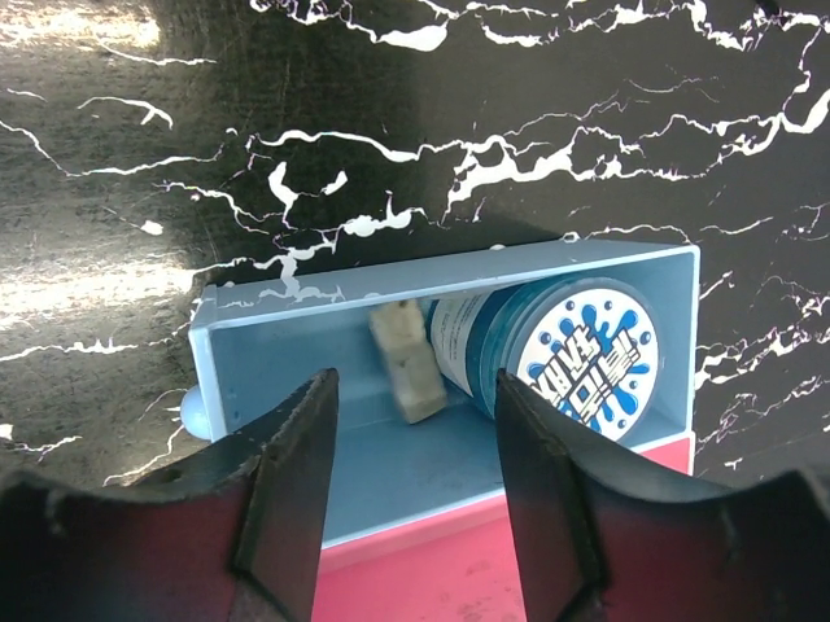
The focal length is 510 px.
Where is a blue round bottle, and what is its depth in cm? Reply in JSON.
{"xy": [571, 357], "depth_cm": 16.5}
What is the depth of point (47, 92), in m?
0.160
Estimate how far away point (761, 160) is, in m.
0.272
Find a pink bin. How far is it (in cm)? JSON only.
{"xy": [428, 583], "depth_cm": 19.0}
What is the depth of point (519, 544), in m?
0.115
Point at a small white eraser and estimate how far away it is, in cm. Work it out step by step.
Position in the image: (409, 357)
Opposite edges: (387, 367), (433, 353)
Apparent span = sqrt((433 - 387)**2 + (367 - 353)**2) = 48 px
Real span ~ 2.0 cm
Distance from the camera = focal length * real span / apparent span = 510 * 2.0 / 48 = 21.2 cm
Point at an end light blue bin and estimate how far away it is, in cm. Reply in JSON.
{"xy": [272, 389], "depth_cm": 20.6}
